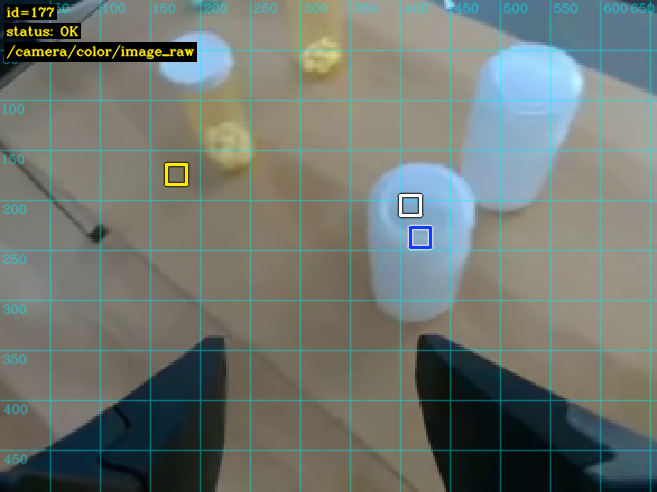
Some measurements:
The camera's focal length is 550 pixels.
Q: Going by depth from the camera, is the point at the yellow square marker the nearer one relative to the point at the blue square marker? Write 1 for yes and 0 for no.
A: 0
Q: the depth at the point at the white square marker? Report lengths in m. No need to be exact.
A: Around 0.17 meters
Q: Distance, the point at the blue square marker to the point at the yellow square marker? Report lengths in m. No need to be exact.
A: Around 0.14 meters
